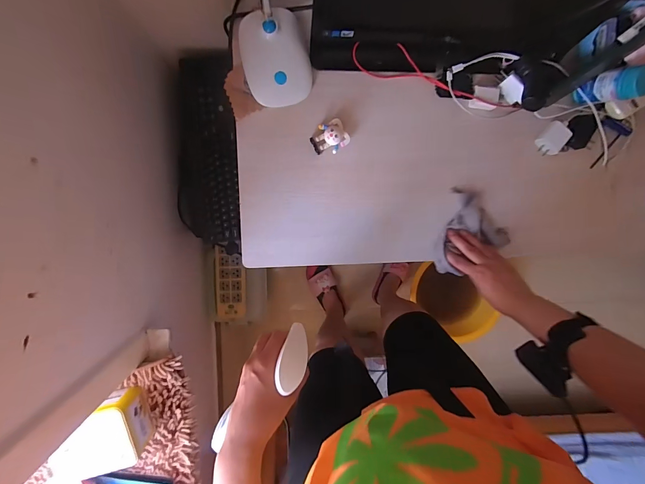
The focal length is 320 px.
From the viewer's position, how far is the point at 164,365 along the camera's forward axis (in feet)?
2.00

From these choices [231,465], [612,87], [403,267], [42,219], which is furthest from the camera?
[403,267]

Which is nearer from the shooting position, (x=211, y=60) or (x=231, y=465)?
(x=231, y=465)

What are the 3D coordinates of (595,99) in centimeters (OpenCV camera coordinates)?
(47.3, -24.7, 56.8)

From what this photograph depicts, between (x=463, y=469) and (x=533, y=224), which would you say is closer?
(x=463, y=469)

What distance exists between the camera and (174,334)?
102.9 centimetres

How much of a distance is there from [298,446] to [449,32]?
740 mm

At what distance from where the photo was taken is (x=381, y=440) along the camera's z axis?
320 millimetres

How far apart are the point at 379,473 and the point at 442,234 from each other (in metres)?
0.42

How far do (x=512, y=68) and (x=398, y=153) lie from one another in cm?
23.6

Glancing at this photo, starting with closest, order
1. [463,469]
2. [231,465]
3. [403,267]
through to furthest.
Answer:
[463,469] → [231,465] → [403,267]

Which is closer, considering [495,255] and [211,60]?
[495,255]

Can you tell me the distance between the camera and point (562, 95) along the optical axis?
0.58 meters

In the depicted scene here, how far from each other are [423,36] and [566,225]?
1027mm

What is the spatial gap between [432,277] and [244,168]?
1.08m

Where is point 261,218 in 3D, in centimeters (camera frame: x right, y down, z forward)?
(-11.1, -4.3, 58.5)

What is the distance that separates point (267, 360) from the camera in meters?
0.40

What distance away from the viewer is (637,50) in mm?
533

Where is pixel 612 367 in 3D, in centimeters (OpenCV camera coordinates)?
(31.5, 13.7, 35.7)

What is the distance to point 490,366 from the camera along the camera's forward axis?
1.03 m

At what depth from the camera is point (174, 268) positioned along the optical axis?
1022 mm

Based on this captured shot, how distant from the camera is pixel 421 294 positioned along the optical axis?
1.43 m

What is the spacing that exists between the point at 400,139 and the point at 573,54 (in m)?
0.34
